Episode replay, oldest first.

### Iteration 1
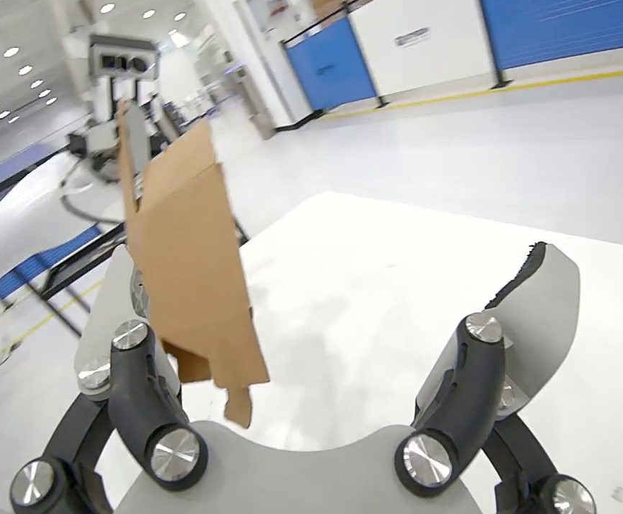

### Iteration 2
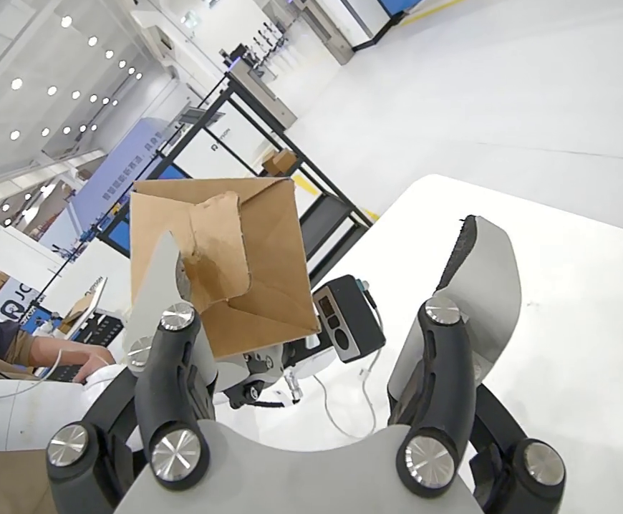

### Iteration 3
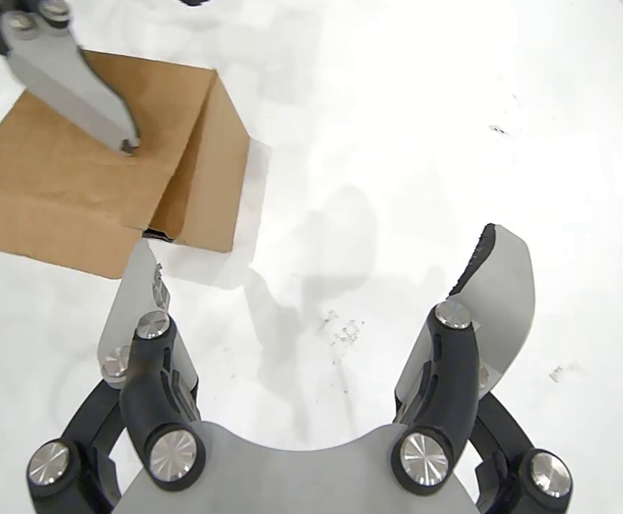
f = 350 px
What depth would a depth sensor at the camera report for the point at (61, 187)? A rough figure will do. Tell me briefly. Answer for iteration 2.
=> Somewhere near 17 ft.
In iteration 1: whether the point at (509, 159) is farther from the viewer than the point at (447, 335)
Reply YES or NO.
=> YES
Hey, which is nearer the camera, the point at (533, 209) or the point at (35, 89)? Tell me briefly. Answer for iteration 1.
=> The point at (533, 209) is nearer the lens.
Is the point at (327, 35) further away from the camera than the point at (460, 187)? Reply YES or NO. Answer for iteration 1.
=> YES
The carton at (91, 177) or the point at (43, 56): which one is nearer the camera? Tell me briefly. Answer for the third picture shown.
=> The point at (43, 56) is nearer.
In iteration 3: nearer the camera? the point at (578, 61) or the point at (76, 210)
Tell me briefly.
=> The point at (76, 210), by the look of it.
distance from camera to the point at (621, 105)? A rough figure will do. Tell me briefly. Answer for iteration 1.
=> The point at (621, 105) sits about 6 ft away.
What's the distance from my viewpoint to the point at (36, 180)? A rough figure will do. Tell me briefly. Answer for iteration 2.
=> Around 17 ft.
